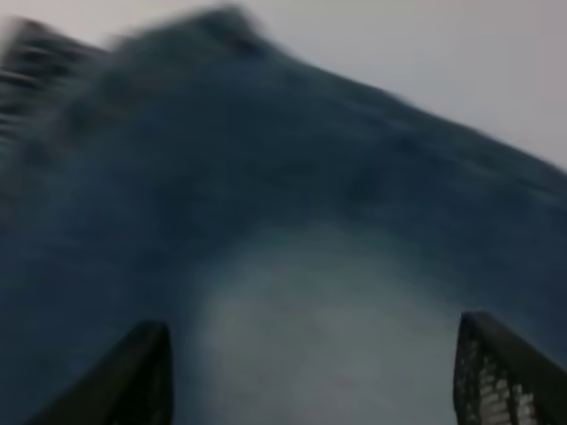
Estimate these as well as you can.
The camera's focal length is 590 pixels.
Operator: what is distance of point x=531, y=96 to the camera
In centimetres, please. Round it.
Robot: 27 cm
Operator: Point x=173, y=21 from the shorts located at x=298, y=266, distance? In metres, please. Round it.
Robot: 0.12 m
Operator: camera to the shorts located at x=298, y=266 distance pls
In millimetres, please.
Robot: 249 mm
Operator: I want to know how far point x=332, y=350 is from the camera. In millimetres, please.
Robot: 241 mm
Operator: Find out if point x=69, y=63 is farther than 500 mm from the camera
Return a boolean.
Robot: false
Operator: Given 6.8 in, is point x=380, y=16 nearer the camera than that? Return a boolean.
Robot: false
